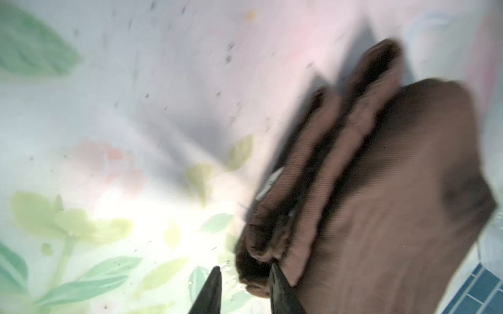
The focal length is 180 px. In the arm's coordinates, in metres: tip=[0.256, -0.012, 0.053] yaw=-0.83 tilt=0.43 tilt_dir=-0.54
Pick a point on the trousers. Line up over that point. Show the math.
Trousers: pixel (381, 190)
Going straight down, the gripper lands at: (220, 218)
Error right in the picture ≈ 0.107 m
Error up in the picture ≈ 0.022 m
Picture right, in the arm's axes = (cos(yaw), sin(yaw)) = (cos(-0.83), sin(-0.83)) = (0.675, -0.738)
Picture up, in the arm's axes = (-sin(yaw), cos(yaw)) = (0.738, 0.675)
Move = error right × picture right + error up × picture up = 0.107 × (0.675, -0.738) + 0.022 × (0.738, 0.675) = (0.088, -0.064) m
Target = tip + move = (0.256, -0.012) + (0.088, -0.064) = (0.344, -0.076) m
Length of the move = √(0.088² + (-0.064)²) = 0.109 m
Lined up to begin with (within 0.02 m)? 0.109 ≥ 0.02, so no
